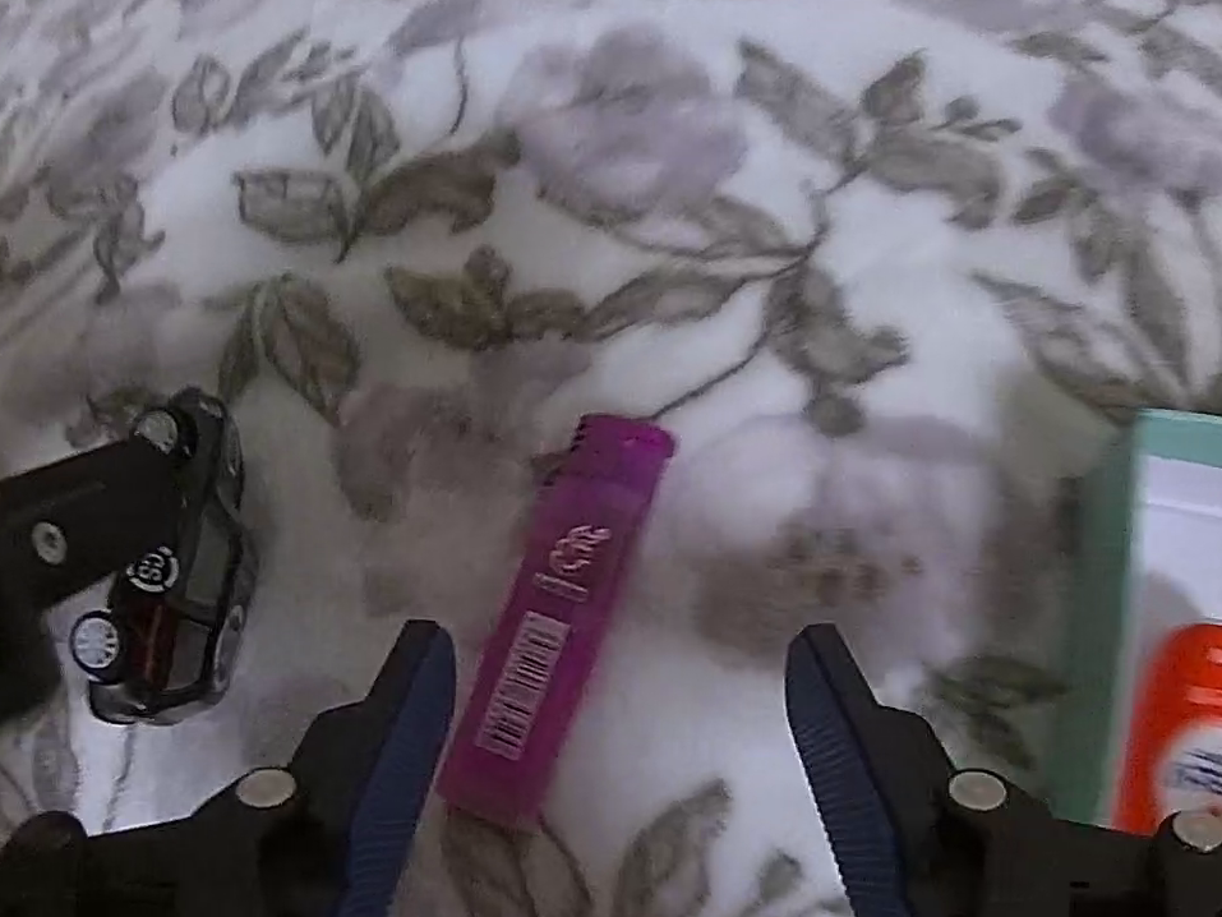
> The purple lighter @ (595, 502): how wide? A rough figure will do.
2 cm.
> Find the depth of the purple lighter @ (595, 502). A rough figure will do.
15 cm.
